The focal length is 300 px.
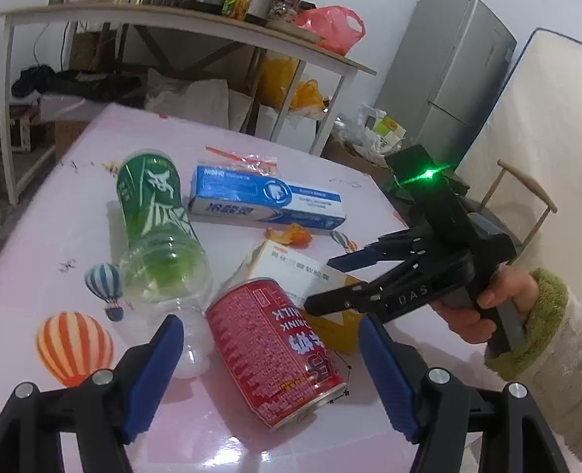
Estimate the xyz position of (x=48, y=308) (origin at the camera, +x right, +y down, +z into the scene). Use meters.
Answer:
(-0.185, 0.055, 0.165)

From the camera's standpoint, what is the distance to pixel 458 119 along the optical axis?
1696 millimetres

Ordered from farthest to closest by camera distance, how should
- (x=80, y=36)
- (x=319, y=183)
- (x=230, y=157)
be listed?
(x=80, y=36)
(x=319, y=183)
(x=230, y=157)

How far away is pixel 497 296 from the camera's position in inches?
7.41

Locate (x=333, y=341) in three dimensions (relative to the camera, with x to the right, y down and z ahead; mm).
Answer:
(38, 89, 241)

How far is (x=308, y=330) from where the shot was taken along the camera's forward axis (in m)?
0.177

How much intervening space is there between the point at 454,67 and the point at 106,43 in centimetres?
204.1

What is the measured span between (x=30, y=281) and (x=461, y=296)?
1.186 feet

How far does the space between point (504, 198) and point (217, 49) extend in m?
1.913

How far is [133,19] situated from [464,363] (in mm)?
981

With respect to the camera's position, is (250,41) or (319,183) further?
(250,41)

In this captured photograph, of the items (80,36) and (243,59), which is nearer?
(80,36)

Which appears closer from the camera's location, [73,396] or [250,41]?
[73,396]

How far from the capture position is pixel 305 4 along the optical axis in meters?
1.341

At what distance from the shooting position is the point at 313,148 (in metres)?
0.934

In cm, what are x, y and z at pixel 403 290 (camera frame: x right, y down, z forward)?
(7.4, 3.5, 18.2)

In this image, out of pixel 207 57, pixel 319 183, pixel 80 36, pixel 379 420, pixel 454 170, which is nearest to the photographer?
pixel 379 420

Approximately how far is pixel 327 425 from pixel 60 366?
0.195m

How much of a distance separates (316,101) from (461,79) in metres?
1.006

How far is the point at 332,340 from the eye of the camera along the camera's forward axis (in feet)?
0.788

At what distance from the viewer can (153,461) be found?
123mm

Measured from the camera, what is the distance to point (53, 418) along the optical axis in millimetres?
50

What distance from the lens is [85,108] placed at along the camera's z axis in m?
0.731
